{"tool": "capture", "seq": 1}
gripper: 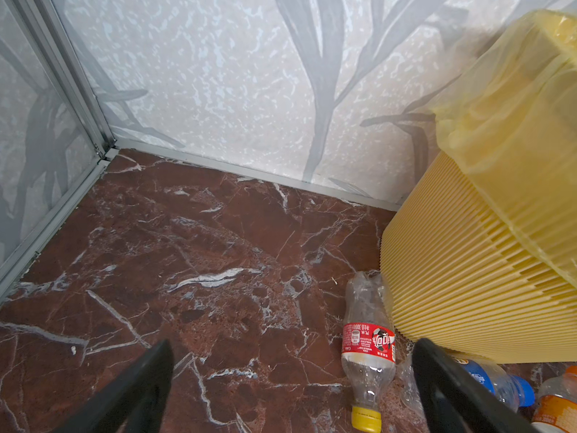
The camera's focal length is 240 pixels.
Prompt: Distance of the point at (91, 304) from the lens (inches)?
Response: 11.8 inches

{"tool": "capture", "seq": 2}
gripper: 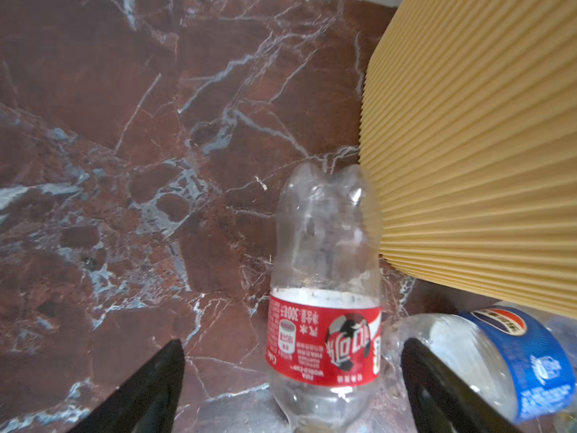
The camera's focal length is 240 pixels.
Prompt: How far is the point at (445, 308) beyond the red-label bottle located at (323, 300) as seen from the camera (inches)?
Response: 2.8 inches

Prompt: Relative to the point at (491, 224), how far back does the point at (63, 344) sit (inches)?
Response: 1.8 inches

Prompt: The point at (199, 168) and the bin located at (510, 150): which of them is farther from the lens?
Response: The point at (199, 168)

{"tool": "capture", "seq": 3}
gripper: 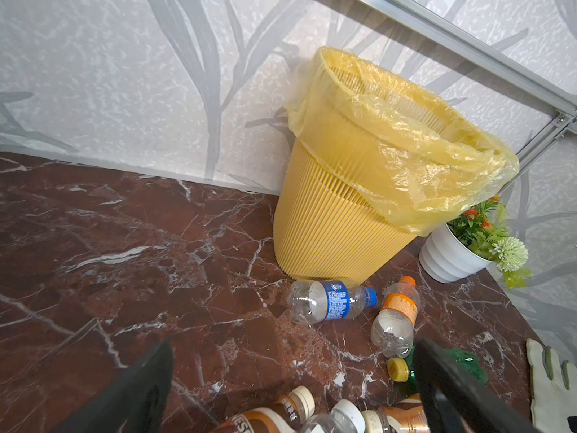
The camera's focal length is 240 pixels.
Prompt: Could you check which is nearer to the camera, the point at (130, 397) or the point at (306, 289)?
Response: The point at (130, 397)

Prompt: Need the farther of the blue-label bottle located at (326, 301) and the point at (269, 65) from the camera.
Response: The point at (269, 65)

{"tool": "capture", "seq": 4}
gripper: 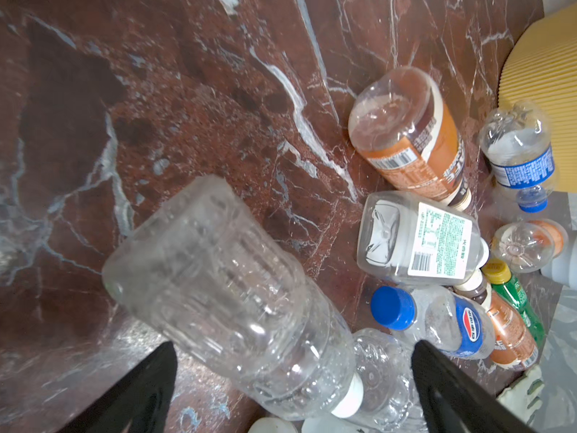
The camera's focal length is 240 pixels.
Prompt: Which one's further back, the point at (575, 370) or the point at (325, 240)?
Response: The point at (575, 370)

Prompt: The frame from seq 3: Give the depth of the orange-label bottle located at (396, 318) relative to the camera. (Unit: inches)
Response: 15.2 inches

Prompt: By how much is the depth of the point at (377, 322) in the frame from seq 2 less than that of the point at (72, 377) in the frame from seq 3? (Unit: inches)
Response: 5.9 inches

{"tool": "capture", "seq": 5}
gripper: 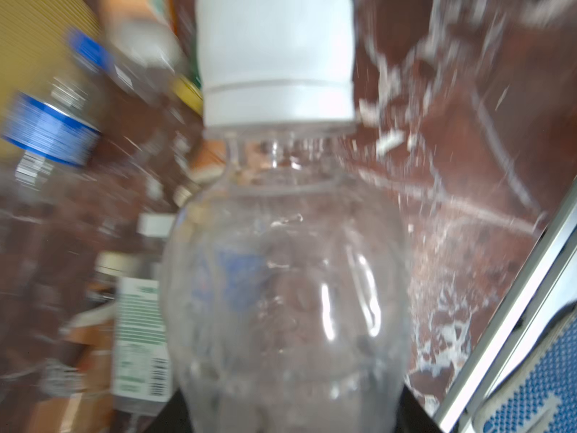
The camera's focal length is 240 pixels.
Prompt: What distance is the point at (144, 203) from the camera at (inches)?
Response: 10.4 inches

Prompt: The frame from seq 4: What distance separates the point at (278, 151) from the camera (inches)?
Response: 6.4 inches

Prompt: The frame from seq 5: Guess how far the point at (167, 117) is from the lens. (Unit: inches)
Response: 10.5 inches

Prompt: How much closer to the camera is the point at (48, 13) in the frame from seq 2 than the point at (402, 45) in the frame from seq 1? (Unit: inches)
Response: 5.5 inches

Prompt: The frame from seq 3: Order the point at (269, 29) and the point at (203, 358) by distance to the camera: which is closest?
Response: The point at (203, 358)

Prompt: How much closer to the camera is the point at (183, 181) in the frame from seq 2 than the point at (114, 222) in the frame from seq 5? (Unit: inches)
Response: 4.2 inches

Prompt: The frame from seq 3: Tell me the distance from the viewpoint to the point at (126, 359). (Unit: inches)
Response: 11.5 inches

